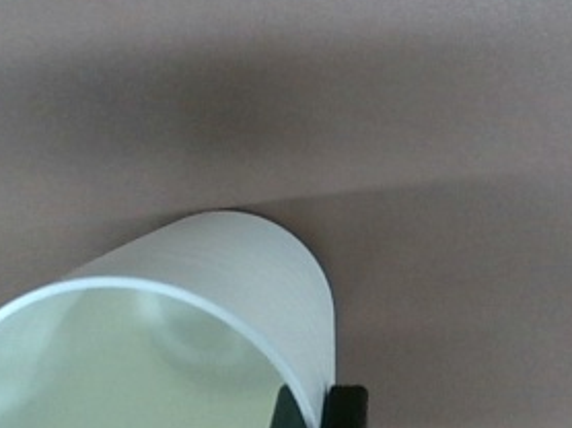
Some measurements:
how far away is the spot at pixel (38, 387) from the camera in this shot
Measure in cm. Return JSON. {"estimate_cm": 18.3}
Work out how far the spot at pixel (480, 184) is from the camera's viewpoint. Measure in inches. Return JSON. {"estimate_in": 8.1}
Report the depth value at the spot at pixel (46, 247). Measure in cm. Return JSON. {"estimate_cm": 22.6}
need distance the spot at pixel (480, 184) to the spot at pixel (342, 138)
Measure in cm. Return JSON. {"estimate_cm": 3.8}
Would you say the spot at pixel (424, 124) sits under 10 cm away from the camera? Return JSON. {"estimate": false}
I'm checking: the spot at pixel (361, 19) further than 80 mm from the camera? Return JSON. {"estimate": true}
